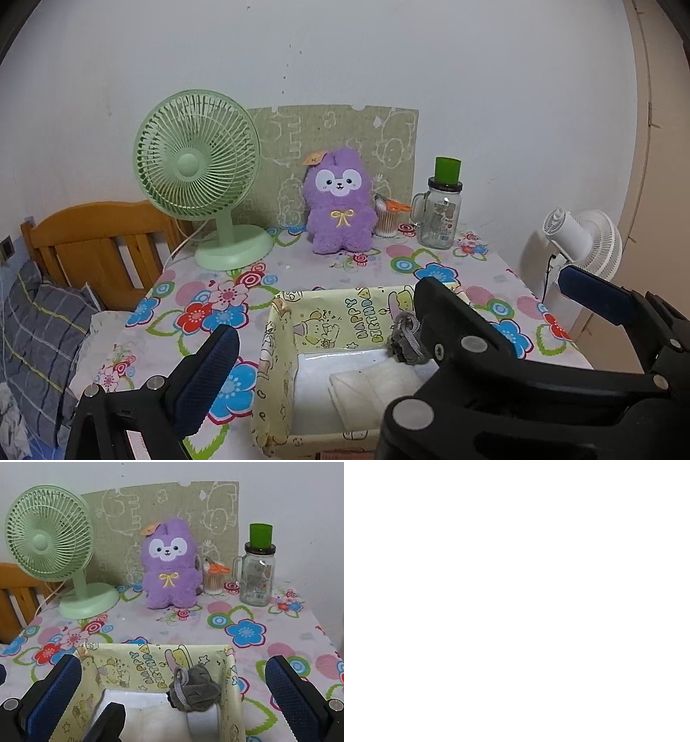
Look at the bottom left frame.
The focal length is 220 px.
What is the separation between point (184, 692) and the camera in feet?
0.802

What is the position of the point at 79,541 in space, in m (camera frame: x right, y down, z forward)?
(-0.184, -0.118, 0.403)

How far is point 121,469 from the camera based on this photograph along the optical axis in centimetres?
50.7

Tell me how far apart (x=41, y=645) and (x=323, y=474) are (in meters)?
0.853

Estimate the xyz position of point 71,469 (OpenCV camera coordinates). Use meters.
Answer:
(-0.287, -0.373, 0.507)

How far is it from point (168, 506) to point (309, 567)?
45.8 centimetres

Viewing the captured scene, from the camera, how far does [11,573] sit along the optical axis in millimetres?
651

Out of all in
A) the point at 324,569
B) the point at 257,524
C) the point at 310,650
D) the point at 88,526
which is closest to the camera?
the point at 310,650

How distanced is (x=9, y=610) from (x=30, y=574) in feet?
1.568

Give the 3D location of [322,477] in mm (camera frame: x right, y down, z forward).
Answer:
(427, -347, 449)

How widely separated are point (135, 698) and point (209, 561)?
39.4cm

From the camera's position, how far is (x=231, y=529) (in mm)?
564

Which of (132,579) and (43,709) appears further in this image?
(132,579)

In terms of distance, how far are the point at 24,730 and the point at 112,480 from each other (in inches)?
23.90

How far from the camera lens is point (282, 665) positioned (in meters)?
0.098

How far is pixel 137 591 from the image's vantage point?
2.038ft

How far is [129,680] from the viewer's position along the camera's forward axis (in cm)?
29.3

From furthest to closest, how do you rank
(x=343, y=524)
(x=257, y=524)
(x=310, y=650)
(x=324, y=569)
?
(x=324, y=569) > (x=343, y=524) > (x=257, y=524) > (x=310, y=650)

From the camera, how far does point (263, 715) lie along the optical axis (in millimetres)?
263

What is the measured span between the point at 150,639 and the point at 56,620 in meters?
0.268

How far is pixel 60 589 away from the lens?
67.4 cm

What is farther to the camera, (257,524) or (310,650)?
(257,524)

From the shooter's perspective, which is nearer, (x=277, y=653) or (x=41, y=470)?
(x=277, y=653)
